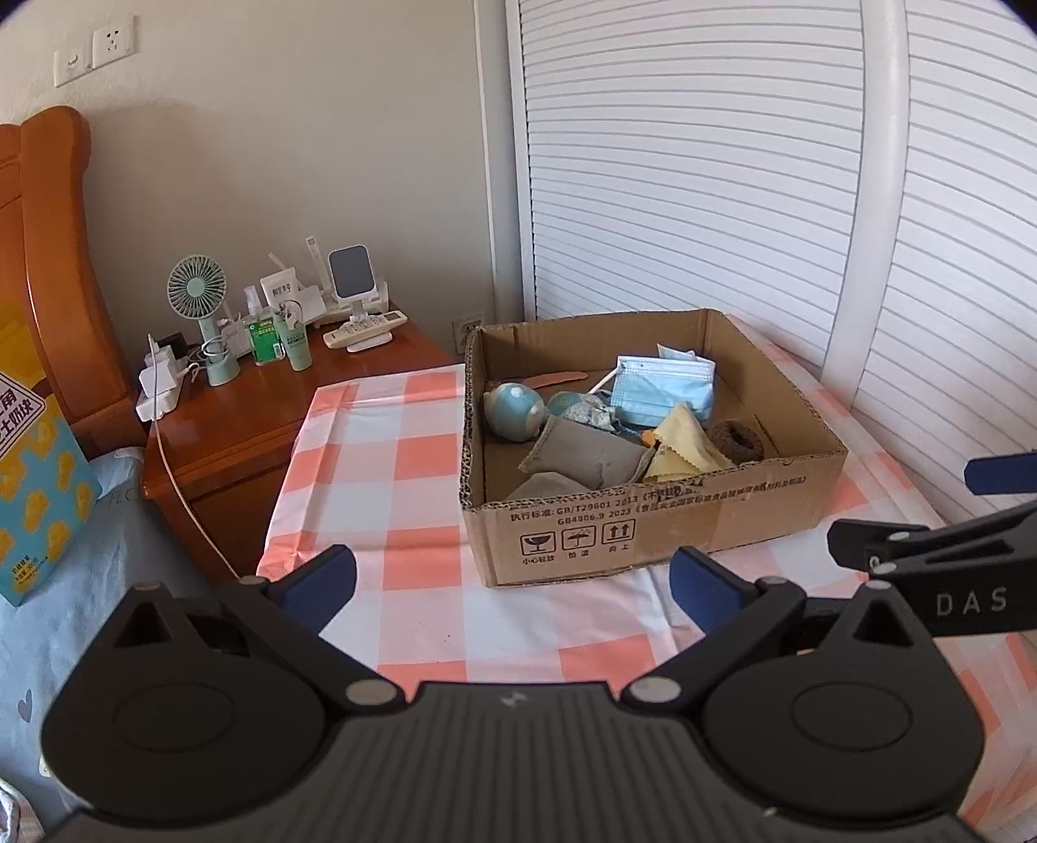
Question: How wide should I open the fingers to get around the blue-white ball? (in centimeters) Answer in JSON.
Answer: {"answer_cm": 4.6}

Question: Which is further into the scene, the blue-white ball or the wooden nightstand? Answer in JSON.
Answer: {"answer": "wooden nightstand"}

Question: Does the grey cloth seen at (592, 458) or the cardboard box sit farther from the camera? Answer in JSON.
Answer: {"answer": "grey cloth"}

